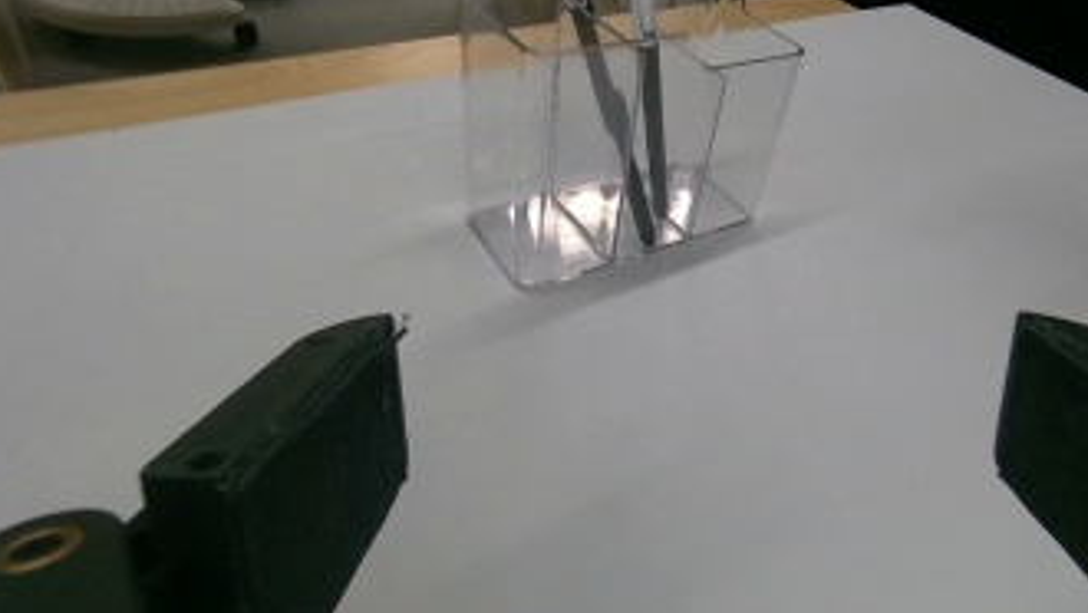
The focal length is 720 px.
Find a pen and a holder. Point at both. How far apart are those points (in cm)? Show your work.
Pen: pixel (608, 100), depth ≈ 24.9 cm
Holder: pixel (575, 209), depth ≈ 27.5 cm
Difference across the image ≈ 3.7 cm
Depth difference = 27.5 - 24.9 = 2.6 cm
Straight-line distance = sqrt(difference across the image^2 + depth difference^2) = sqrt(3.7^2 + 2.6^2) = 4.5 cm
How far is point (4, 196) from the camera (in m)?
0.293
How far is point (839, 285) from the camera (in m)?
0.320
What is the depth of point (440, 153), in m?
0.358
